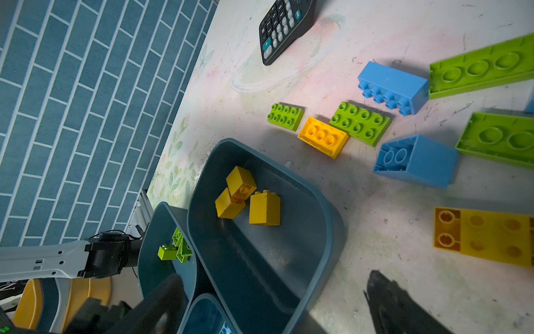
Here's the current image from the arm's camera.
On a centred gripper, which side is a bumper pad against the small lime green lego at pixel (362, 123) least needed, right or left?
Left.
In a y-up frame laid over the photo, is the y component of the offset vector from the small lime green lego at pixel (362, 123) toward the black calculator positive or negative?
Positive.
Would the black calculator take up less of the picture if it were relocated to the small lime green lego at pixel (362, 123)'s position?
No.
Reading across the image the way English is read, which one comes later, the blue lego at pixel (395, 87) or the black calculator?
The blue lego.
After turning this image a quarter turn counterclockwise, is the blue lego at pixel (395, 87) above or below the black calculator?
Above.
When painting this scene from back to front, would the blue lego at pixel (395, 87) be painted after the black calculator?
Yes.
